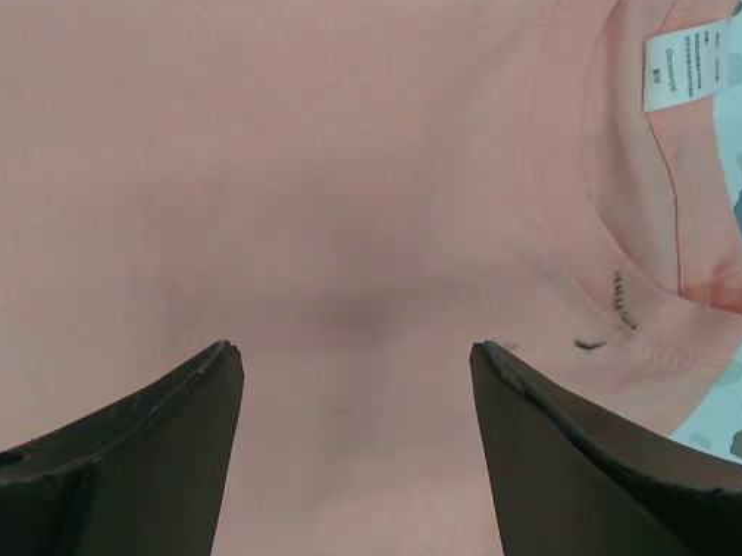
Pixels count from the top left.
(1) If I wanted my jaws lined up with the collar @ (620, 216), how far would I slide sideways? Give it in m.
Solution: Maybe 0.102 m to the right.
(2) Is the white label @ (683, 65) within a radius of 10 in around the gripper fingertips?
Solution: yes
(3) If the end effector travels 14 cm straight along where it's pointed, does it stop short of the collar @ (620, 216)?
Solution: no
